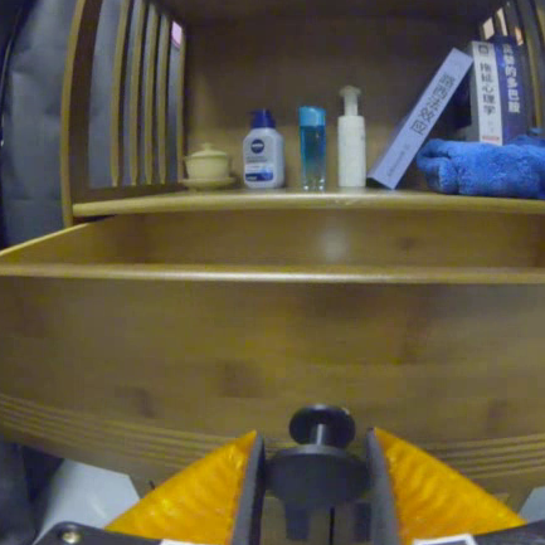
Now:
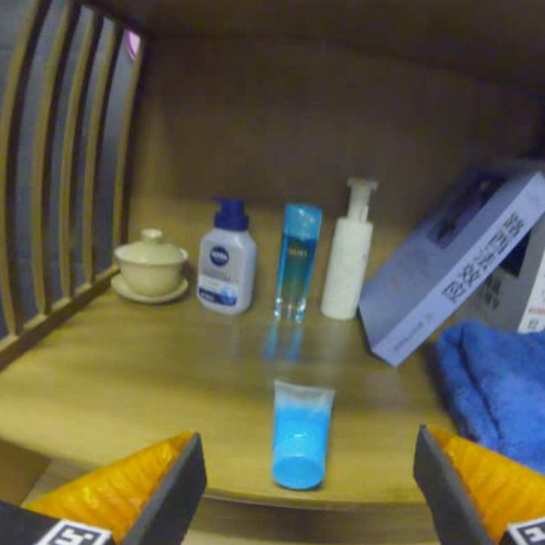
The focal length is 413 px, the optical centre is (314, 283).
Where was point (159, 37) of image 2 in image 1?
[192, 25]
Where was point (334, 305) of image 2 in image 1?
[347, 177]
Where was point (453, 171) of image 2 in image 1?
[417, 81]
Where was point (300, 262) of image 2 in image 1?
[315, 143]
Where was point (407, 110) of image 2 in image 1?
[372, 46]
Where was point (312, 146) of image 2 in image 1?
[313, 79]
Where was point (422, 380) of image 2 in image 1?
[412, 189]
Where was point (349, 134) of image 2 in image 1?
[336, 67]
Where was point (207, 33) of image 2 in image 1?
[226, 19]
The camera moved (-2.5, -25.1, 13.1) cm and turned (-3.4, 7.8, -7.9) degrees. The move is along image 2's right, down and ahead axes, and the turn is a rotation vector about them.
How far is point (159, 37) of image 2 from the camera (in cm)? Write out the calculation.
Same point in image 1: (192, 25)
Lens distortion: too large to triangulate
Depth by eye: about 39.6 cm
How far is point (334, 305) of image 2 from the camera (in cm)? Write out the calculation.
Same point in image 1: (347, 177)
Lens distortion: too large to triangulate
Depth by eye: about 47.2 cm
